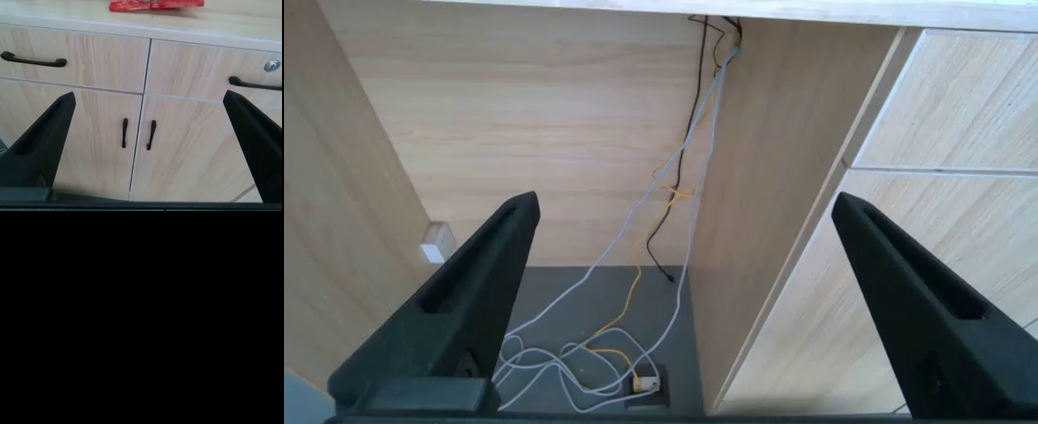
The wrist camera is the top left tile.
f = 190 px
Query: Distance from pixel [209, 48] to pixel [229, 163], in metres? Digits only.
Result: 0.495
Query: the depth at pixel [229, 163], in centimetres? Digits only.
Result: 68.4
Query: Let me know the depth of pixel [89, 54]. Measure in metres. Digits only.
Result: 0.363
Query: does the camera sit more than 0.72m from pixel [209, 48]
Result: no
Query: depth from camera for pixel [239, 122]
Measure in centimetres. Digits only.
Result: 10.0
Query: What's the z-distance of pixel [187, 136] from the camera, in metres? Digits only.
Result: 0.566
